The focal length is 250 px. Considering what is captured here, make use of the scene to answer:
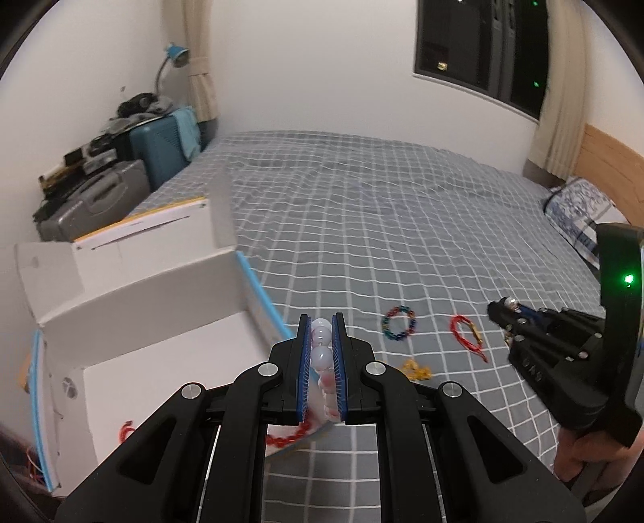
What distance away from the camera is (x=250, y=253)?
487 mm

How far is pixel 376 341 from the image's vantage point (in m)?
0.35

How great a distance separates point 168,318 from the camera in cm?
29.6

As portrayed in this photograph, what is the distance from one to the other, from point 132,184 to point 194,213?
1.542ft

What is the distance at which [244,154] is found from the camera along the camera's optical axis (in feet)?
3.00

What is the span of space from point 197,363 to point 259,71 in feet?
3.98

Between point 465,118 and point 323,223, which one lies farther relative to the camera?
point 465,118

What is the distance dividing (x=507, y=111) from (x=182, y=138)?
159.5cm

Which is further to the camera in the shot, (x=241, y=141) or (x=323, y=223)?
(x=241, y=141)

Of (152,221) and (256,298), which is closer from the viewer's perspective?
(256,298)

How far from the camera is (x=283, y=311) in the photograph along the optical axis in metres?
0.38

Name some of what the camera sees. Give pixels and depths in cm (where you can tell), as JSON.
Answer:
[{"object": "grey checked bedsheet", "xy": [382, 225], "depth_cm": 61.6}, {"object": "red cord bracelet", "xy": [469, 336]}, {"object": "open white box", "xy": [169, 282], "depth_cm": 26.8}, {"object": "pillow", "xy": [580, 209]}, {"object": "pink bead bracelet", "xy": [321, 358]}, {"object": "multicoloured bead bracelet", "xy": [399, 324]}]

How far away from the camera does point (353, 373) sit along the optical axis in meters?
0.08

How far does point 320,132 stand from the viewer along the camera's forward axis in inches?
41.67

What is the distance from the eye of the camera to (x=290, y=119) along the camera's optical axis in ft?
3.42

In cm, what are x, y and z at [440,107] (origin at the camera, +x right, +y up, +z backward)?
(57.6, 75.6, -91.2)

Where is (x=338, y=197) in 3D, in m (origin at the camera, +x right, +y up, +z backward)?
(0.054, 0.202, -0.724)

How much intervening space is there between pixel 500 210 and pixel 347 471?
0.99m
